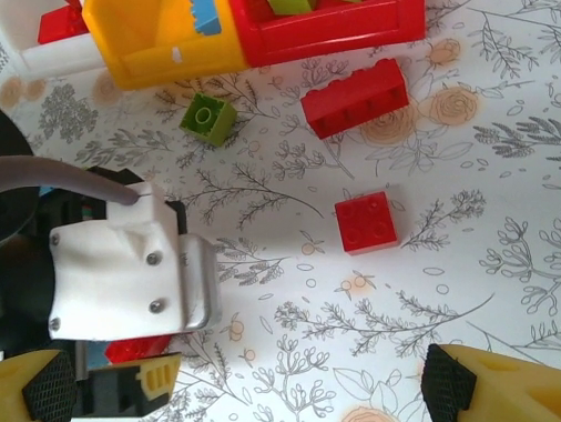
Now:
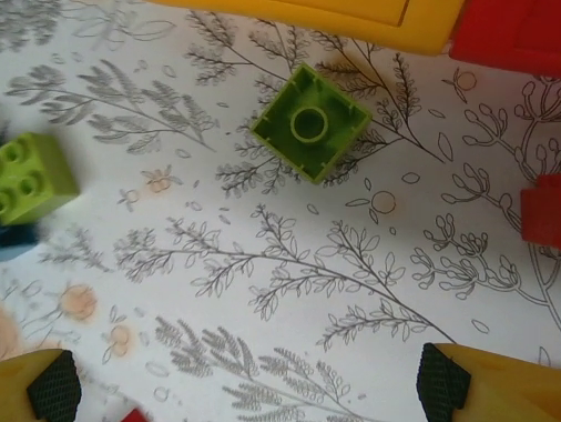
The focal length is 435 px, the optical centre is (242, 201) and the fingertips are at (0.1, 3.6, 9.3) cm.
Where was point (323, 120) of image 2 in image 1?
[208, 111]
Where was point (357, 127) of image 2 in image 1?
[221, 108]
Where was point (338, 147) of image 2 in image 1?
[218, 121]
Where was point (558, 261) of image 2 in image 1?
[339, 144]
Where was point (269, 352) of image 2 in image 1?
[215, 242]
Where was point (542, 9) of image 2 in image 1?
[266, 35]
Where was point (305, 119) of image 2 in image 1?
[201, 114]
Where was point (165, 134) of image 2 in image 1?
[150, 152]
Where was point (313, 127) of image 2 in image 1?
[205, 116]
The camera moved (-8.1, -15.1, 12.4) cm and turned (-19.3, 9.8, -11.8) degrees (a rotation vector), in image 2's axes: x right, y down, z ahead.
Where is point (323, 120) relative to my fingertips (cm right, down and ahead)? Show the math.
In image 1: (208, 111)
Lens distortion: small
Without the rotation = (208, 111) rotated by (19.3, -9.8, 11.8) degrees = (160, -80)
Disparity in y = -80 - 120 = -200 px
Pixels from centre = -80 - 201 = -281 px
Depth = (focal length * move down - pixels from centre * move ahead) / disparity = (435 * (-15.1) - (-281) * 12.4) / (-200) = (-6568.5 - (-3484.4)) / (-200) = -3084.1 / (-200) = 15.4 cm
Right of the camera = (x - centre x) * depth / focal length = (323 - 242) * 15.4 / 435 = 2.9 cm
Down from the camera = (y - centre y) * depth / focal length = (120 - 201) * 15.4 / 435 = -2.9 cm
Offset = (right, down, depth) - fingertips = (2.9, -2.9, 15.4) - (0.1, 3.6, 9.3) = (2.8, -6.5, 6.1) cm
Would closing now pinch that exact spot? no
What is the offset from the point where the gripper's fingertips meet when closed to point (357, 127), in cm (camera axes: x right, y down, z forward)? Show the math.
In image 1: (221, 108)
Lens distortion: small
Without the rotation = (221, 108) rotated by (19.3, -9.8, 11.8) degrees = (176, -79)
Disparity in y = -79 - 127 = -206 px
Pixels from centre = -79 - 201 = -280 px
Depth = (focal length * move down - pixels from centre * move ahead) / disparity = (435 * (-15.1) - (-280) * 12.4) / (-206) = (-6568.5 - (-3472)) / (-206) = -3096.5 / (-206) = 15.0 cm
Right of the camera = (x - centre x) * depth / focal length = (357 - 242) * 15.0 / 435 = 4.0 cm
Down from the camera = (y - centre y) * depth / focal length = (127 - 201) * 15.0 / 435 = -2.6 cm
Offset = (right, down, depth) - fingertips = (4.0, -2.6, 15.0) - (0.1, 3.6, 9.3) = (3.9, -6.2, 5.7) cm
Would closing now pinch that exact spot? no
